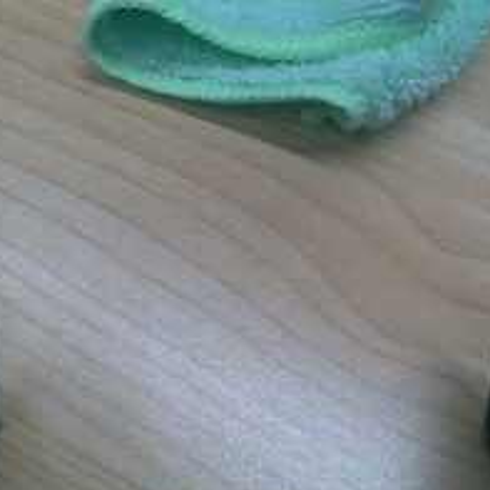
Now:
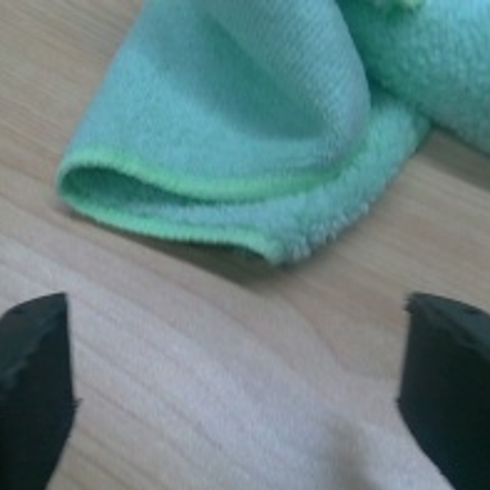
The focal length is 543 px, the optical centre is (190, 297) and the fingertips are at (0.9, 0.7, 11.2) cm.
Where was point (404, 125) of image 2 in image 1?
out of view
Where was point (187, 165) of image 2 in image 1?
[240, 23]
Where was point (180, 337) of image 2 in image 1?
[238, 211]
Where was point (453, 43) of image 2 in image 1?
out of view
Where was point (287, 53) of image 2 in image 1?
out of view
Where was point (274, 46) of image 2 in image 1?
out of view
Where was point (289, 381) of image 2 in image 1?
[373, 261]
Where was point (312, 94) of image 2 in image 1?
out of view
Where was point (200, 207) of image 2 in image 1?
[257, 69]
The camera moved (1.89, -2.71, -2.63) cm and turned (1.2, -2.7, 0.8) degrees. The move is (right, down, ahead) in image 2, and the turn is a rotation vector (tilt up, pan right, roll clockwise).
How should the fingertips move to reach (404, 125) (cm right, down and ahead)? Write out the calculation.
Match in image 1: out of view, so can't triangulate
Depth ~ 16.6 cm
Right of the camera = (x - centre x) * depth / focal length = (404 - 190) * 16.6 / 543 = 6.5 cm
Down from the camera = (y - centre y) * depth / focal length = (125 - 297) * 16.6 / 543 = -5.3 cm
Offset = (right, down, depth) - fingertips = (6.5, -5.3, 16.6) - (0.9, 0.7, 11.2) = (5.6, -6.0, 5.4) cm
Is that point where the fingertips would close? no
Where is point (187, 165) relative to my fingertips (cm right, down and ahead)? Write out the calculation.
Match in image 1: (240, 23)
Lens distortion: small
Corrected for the turn = (240, 23) rotated by (-1.2, 2.7, -0.8) degrees = (262, 35)
Parallax in y = 35 - 165 = -130 px
Pixels from centre = 35 - 297 = -262 px
Depth = (focal length * move down - pixels from centre * move ahead) / parallax = (543 * (-2.71) - (-262) * (-2.63)) / (-130) = (-1471.53 - 689.06) / (-130) = -2160.59 / (-130) = 16.6 cm
Right of the camera = (x - centre x) * depth / focal length = (187 - 190) * 16.6 / 543 = -0.1 cm
Down from the camera = (y - centre y) * depth / focal length = (165 - 297) * 16.6 / 543 = -4.0 cm
Offset = (right, down, depth) - fingertips = (-0.1, -4.0, 16.6) - (0.9, 0.7, 11.2) = (-1.0, -4.7, 5.4) cm
Is that point where the fingertips would close? no
